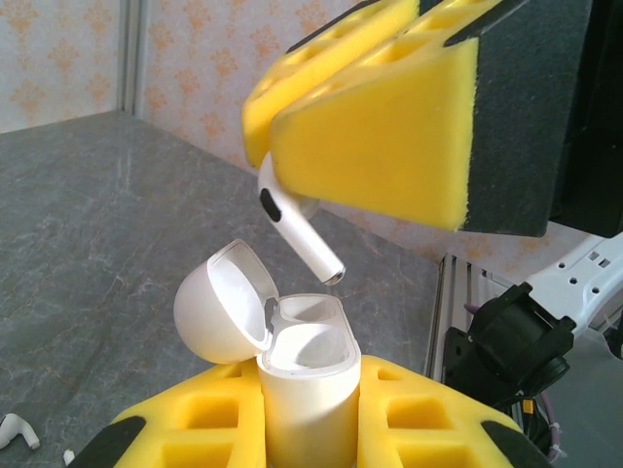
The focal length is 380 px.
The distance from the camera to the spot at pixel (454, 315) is 57.0 cm.
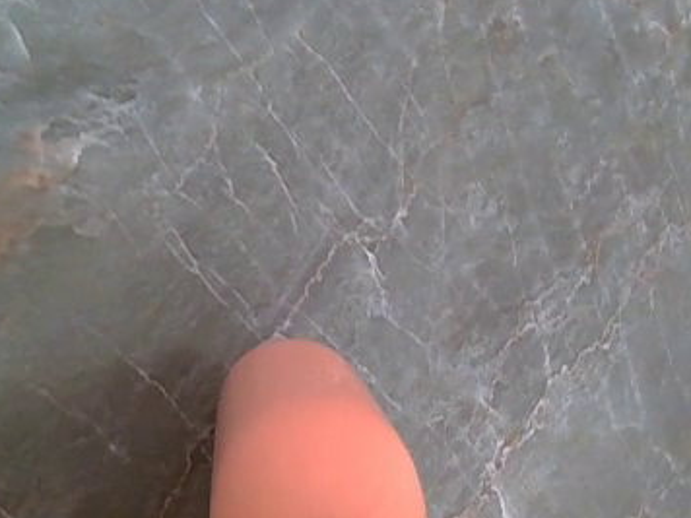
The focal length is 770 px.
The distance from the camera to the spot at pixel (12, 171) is 10.2 cm.
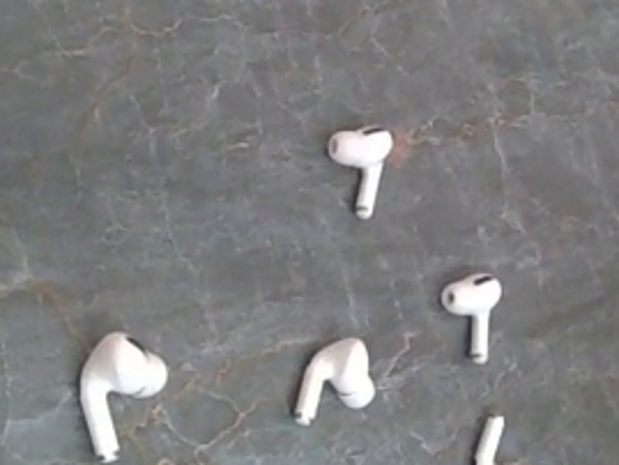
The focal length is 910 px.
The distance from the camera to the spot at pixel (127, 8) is 28.5 cm.
